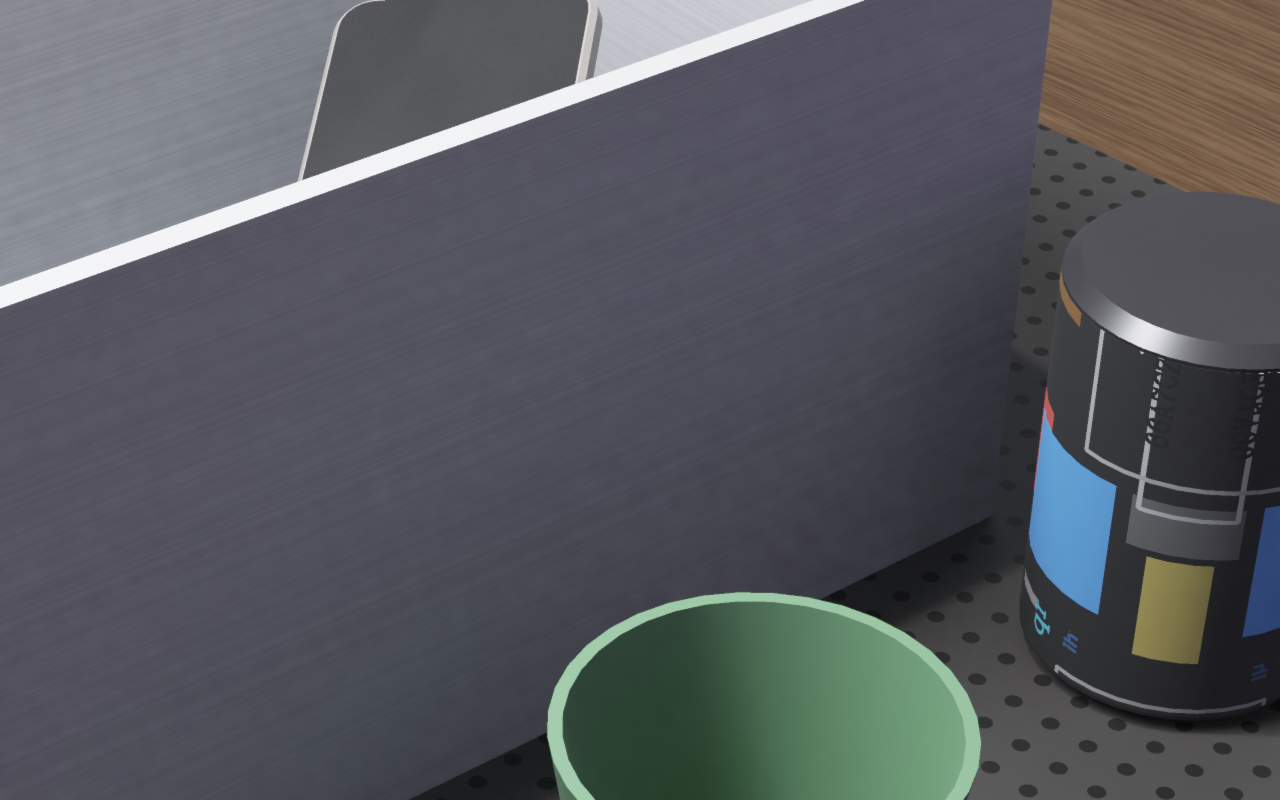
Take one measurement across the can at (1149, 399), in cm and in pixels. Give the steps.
True size ≈ 12.5 cm
Opposite edges: (1149, 196), (1149, 717)
Size in pixels = 717 - 196 = 521 px
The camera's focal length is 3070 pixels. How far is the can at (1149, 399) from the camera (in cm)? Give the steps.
Distance from the camera = focal length * true size / size in pixels = 3070 * 12.5 / 521 = 73.7 cm
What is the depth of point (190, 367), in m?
0.607
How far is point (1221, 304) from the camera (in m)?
0.694
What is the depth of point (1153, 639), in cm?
72.6
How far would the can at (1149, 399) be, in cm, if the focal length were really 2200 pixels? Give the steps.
Distance from the camera = focal length * true size / size in pixels = 2200 * 12.5 / 521 = 52.8 cm
